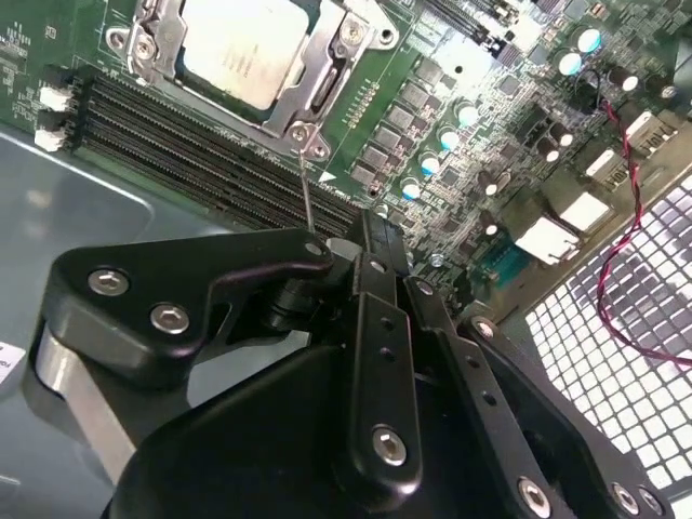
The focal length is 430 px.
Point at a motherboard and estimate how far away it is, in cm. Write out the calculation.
Pixel: (448, 116)
Endpoints: (79, 155), (650, 155)
Size in pixels = 650 - 79 = 571 px
Actual size ≈ 25.6 cm
Distance from the camera = focal length × actual size / size in pixels = 430 × 25.6 / 571 = 19.3 cm
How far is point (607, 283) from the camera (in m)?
0.168
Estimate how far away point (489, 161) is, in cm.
19.7
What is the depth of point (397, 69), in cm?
17.6
